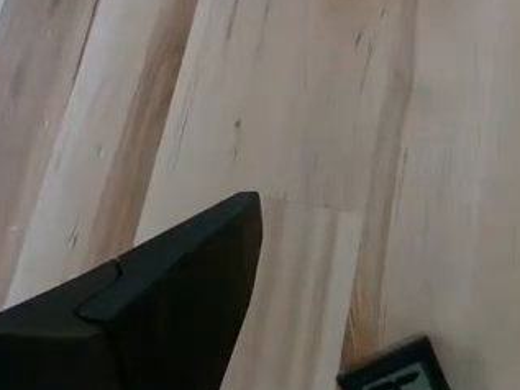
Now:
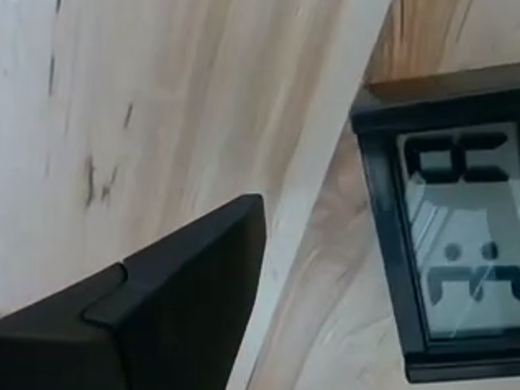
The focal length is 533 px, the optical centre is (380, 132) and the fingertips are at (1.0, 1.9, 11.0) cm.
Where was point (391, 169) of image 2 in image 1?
out of view
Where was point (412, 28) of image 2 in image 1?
[360, 330]
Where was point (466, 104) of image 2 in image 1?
[393, 356]
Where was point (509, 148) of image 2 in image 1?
[422, 378]
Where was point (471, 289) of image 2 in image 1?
out of view
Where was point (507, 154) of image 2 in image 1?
[422, 382]
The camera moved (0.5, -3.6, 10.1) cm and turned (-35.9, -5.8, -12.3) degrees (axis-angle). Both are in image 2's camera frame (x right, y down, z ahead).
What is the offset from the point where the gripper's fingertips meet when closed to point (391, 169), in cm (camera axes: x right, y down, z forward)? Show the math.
Same point in image 1: out of view, so can't triangulate
Depth ≈ 9.7 cm
Right of the camera = (x - centre x) × depth / focal length = (391 - 380) × 9.7 / 533 = 0.2 cm
Down from the camera = (y - centre y) × depth / focal length = (169 - 132) × 9.7 / 533 = 0.7 cm
From the fingertips = (right, down, depth) - fingertips = (0.2, 0.7, 9.7) - (1.0, 1.9, 11.0) = (-0.8, -1.2, -1.3) cm
Between the fingers? maybe
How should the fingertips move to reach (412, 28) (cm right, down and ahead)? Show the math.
Same point in image 1: (360, 330)
Lens distortion: too large to triangulate
Depth ≈ 10.1 cm
Right of the camera = (x - centre x) × depth / focal length = (412 - 380) × 10.1 / 533 = 0.6 cm
Down from the camera = (y - centre y) × depth / focal length = (28 - 132) × 10.1 / 533 = -2.0 cm
From the fingertips = (right, down, depth) - fingertips = (0.6, -2.0, 10.1) - (1.0, 1.9, 11.0) = (-0.4, -3.9, -0.9) cm
Between the fingers? no
